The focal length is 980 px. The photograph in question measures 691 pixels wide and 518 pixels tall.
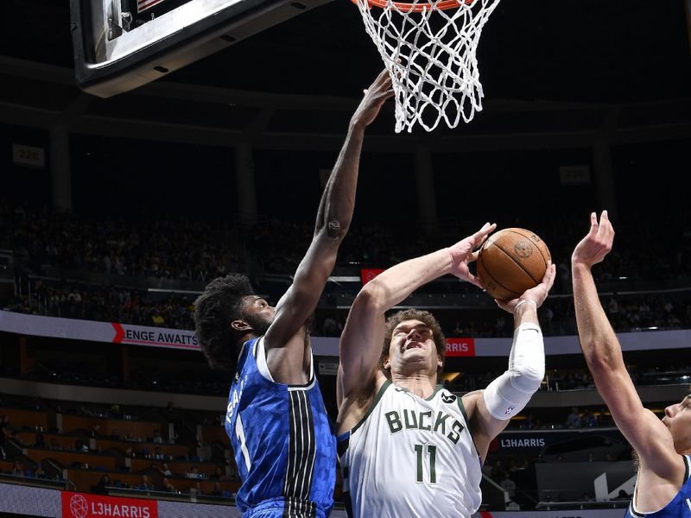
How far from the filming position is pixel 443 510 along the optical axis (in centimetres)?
333

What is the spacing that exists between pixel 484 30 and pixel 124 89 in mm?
19736

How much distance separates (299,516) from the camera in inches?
120

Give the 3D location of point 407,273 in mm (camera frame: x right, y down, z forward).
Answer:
(234, 54, 3725)

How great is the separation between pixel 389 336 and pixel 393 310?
1564 cm

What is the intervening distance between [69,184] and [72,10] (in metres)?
19.6

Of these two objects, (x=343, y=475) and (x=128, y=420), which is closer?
(x=343, y=475)

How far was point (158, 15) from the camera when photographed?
381cm

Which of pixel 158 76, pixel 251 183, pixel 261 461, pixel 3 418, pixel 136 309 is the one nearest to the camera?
pixel 261 461

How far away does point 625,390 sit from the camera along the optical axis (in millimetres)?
3395

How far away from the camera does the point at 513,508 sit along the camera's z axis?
17.2 m

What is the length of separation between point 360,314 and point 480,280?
67 cm

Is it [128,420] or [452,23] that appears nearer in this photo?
[452,23]

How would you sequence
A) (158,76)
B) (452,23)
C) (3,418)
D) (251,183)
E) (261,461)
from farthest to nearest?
(251,183), (3,418), (452,23), (158,76), (261,461)

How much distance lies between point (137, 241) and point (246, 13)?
1915 cm

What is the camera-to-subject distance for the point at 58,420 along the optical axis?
1805 cm

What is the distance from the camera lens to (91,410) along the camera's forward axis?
18688 mm

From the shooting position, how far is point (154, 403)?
19.8m

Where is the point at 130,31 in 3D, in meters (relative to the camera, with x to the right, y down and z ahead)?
(-0.84, -0.89, 3.86)

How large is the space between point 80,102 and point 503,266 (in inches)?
783

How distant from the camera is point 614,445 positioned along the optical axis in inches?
809

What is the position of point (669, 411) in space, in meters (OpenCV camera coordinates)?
(1.21, 0.57, 3.67)

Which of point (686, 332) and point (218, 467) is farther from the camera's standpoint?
point (686, 332)
